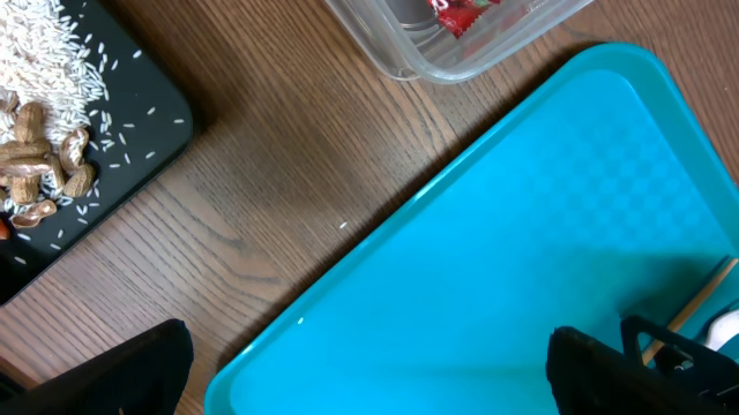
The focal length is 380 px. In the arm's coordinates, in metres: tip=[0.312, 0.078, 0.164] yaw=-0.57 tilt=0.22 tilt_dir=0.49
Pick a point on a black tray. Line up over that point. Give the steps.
Black tray: pixel (151, 127)
Where the gripper would land: (342, 193)
Error right in the image ~ -0.119 m
Error up in the image ~ 0.045 m
Image right, in the arm's axes = (cos(yaw), sin(yaw)) = (cos(-0.57), sin(-0.57)) = (0.842, -0.540)
Image up, in the arm's axes = (-sin(yaw), cos(yaw)) = (0.540, 0.842)
Move = error right * image right + error up * image up = -0.119 * (0.842, -0.540) + 0.045 * (0.540, 0.842) = (-0.076, 0.102) m
New position = tip + move = (0.312, 0.078) + (-0.076, 0.102) = (0.236, 0.180) m
Distance to move = sqrt((-0.076)**2 + 0.102**2) = 0.127 m
Already lined up (within 0.02 m)? 0.127 >= 0.02, so no
